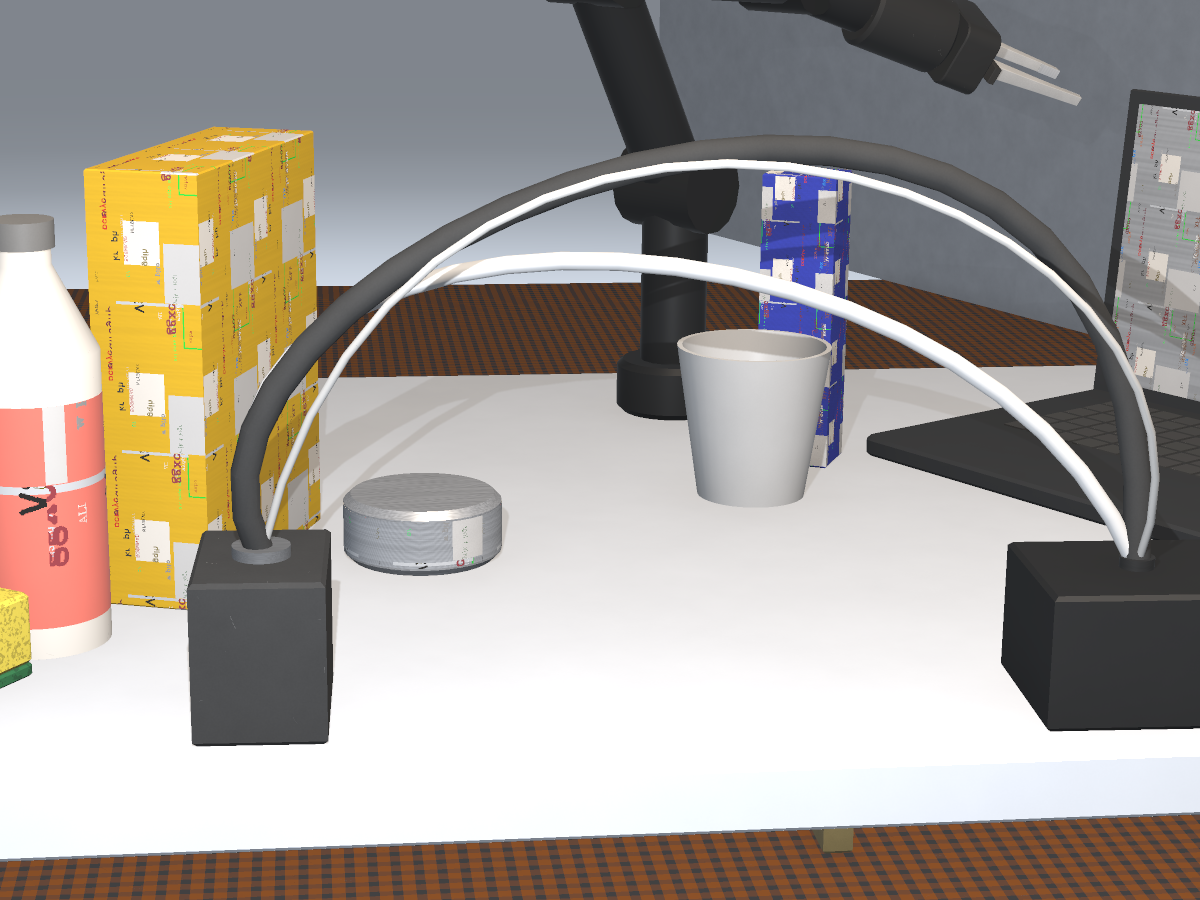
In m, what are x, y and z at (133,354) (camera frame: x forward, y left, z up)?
(1.183, 0.228, 0.047)

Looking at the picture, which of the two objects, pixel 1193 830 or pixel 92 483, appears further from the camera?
pixel 1193 830

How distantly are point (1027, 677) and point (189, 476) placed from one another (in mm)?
417

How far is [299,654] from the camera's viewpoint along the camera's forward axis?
102.8cm

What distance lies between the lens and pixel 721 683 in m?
1.120

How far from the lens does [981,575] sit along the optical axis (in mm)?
1283

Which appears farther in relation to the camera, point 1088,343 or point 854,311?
point 1088,343

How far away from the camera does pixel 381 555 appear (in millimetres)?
1269

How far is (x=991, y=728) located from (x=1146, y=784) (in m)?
0.071

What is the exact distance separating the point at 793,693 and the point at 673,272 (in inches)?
8.05

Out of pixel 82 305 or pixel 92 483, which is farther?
pixel 82 305

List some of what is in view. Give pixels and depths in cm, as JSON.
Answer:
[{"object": "bottle", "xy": [50, 449], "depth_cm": 111.7}, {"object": "can", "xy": [422, 524], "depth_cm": 126.0}]

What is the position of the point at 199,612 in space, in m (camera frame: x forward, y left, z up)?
(1.020, 0.169, -0.068)

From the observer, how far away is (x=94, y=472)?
44.84 inches

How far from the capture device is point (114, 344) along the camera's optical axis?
1.184 meters

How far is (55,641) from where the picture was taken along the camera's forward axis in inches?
44.89

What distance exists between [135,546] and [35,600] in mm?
86

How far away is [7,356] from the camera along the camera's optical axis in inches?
43.47
